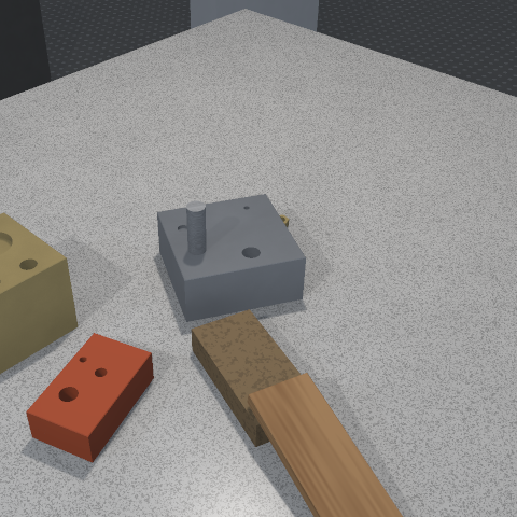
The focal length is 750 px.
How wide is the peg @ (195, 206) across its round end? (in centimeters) 1.4cm
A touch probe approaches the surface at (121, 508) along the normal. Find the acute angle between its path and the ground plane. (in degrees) 90 degrees
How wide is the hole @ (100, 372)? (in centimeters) 0.8cm
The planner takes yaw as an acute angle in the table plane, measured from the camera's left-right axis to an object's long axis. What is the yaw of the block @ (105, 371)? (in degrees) 67 degrees
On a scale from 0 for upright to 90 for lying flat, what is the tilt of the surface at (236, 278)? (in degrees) 0 degrees
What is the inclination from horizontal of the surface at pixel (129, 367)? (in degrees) 0 degrees
